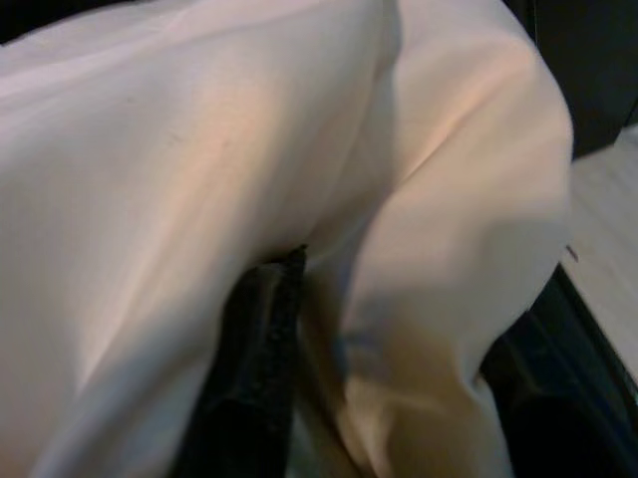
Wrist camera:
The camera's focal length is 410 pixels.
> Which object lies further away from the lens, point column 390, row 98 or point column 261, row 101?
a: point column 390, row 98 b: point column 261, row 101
a: point column 390, row 98
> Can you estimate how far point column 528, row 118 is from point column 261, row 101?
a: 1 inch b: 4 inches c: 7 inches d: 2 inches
d: 2 inches
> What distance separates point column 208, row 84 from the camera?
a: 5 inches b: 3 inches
b: 3 inches
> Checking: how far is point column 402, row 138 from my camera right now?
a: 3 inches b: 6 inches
a: 3 inches
